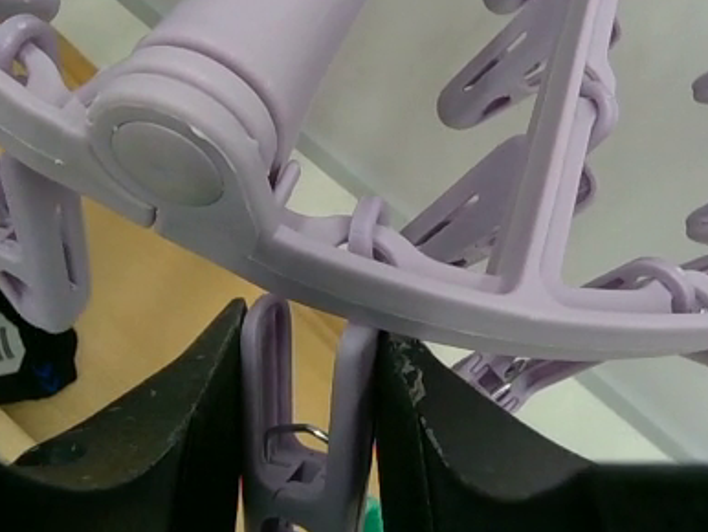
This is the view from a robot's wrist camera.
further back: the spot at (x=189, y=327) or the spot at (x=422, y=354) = spot at (x=189, y=327)
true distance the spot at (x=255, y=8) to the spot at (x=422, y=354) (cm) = 6
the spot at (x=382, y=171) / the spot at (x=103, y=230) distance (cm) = 26
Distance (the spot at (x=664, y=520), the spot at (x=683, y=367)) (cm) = 68
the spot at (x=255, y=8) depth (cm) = 10
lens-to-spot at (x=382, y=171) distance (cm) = 66
